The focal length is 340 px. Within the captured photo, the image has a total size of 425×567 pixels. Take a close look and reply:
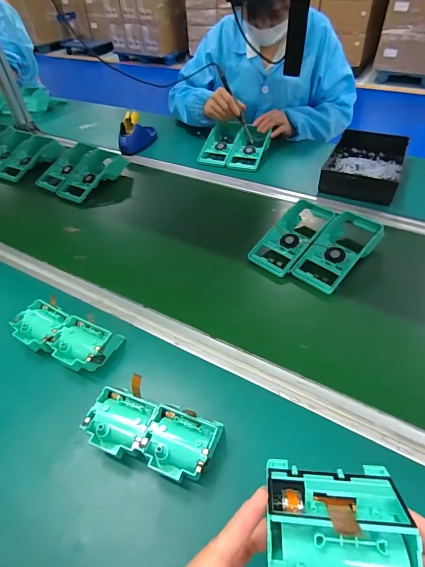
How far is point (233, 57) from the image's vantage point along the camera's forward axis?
0.990 meters

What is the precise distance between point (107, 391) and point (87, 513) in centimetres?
12.7

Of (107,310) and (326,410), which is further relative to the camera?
(107,310)

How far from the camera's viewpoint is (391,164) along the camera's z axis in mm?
823

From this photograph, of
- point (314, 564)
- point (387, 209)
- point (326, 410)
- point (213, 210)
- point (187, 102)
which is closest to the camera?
point (314, 564)

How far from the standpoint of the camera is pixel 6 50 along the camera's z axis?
1.358m

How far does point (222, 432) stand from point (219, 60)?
104.1 cm

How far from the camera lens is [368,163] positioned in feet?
2.773

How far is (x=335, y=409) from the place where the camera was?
42.2 centimetres

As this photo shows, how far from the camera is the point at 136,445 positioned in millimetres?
368

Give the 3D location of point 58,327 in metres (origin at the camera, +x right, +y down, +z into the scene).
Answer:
(-0.222, 0.063, 0.486)

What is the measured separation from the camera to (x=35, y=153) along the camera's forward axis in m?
0.955

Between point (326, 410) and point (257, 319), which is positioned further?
point (257, 319)

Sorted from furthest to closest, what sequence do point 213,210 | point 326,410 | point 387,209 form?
point 213,210 > point 387,209 > point 326,410

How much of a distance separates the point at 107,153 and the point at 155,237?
0.939 ft

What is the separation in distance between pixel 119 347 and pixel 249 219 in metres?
0.497

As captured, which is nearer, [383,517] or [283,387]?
[383,517]

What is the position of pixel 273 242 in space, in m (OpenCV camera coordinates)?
(0.114, -0.076, 0.633)

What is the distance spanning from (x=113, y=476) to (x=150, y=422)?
8.0cm

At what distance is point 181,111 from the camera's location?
3.426 ft

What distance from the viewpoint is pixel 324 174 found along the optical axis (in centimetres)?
76.1

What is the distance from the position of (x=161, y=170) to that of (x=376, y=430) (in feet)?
2.333

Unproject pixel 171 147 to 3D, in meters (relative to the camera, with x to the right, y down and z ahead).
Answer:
(-0.139, -0.468, 1.157)
